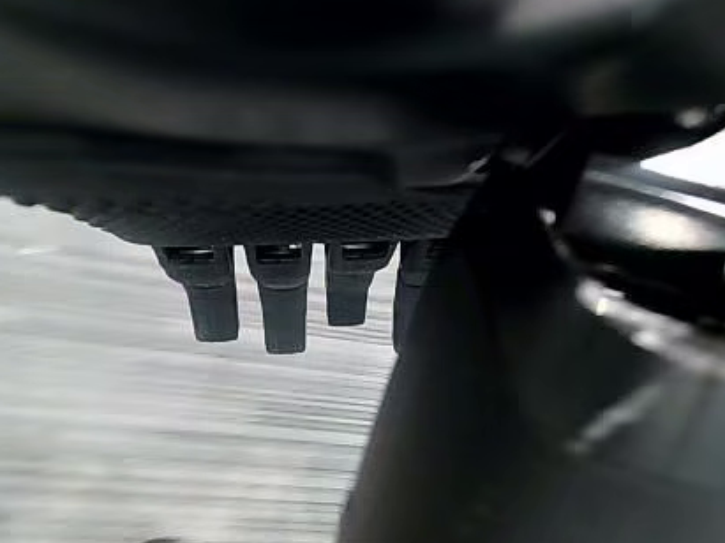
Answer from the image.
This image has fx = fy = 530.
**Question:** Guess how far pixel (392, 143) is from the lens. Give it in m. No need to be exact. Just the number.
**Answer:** 0.06

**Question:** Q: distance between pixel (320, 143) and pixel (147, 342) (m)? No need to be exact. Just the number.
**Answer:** 0.54

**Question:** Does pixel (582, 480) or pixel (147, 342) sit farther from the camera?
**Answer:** pixel (147, 342)

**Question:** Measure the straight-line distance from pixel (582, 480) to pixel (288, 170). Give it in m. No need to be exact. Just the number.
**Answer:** 0.05

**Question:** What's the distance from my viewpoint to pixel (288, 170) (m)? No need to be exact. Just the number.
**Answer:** 0.07

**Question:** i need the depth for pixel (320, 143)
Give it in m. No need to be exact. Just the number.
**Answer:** 0.06

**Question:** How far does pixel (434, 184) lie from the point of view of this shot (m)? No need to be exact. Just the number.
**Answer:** 0.07

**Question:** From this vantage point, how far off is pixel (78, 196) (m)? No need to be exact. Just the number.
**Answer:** 0.07

